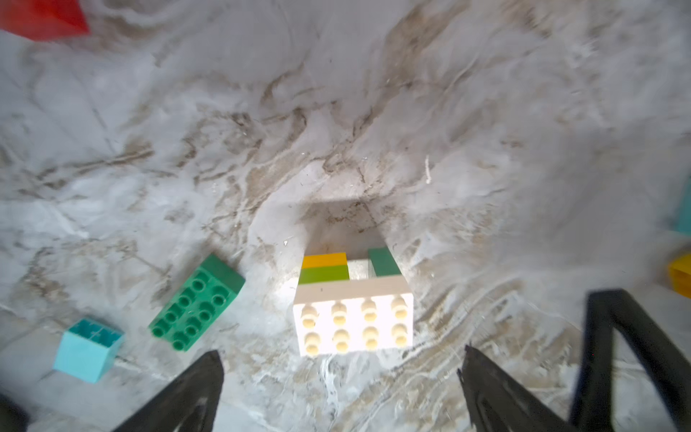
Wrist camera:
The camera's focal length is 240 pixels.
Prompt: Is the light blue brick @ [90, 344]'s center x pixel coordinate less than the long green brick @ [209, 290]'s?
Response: Yes.

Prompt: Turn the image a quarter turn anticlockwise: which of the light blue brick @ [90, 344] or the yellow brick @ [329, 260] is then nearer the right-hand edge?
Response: The light blue brick.

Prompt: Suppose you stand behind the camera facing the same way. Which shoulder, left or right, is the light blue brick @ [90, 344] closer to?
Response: Left.

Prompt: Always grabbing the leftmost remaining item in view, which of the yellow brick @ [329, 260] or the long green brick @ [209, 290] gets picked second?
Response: The yellow brick.

